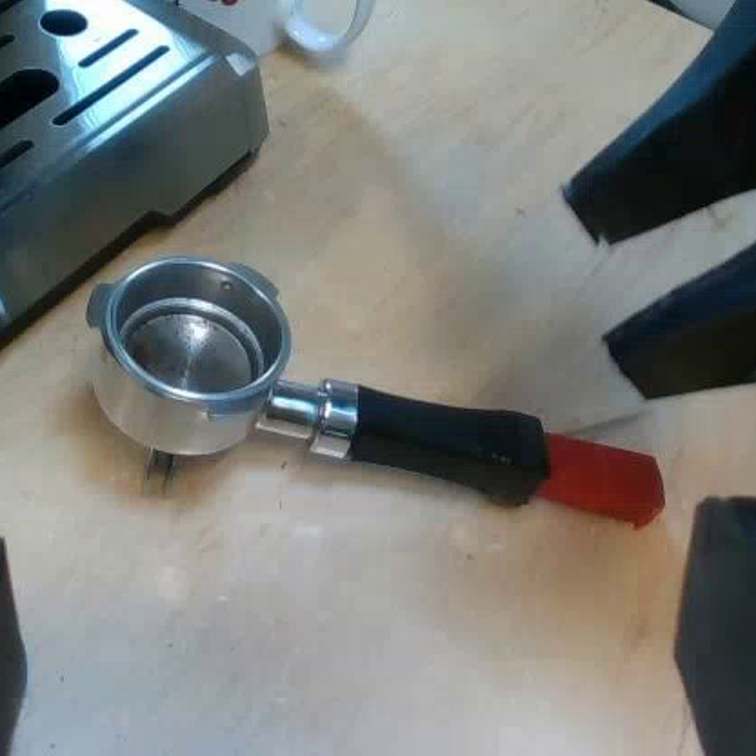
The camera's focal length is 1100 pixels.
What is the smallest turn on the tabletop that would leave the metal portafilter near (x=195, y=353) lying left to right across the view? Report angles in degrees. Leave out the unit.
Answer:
3
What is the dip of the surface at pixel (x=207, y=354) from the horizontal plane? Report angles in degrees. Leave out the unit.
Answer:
7
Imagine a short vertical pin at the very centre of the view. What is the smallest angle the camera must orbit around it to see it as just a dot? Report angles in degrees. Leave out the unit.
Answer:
40
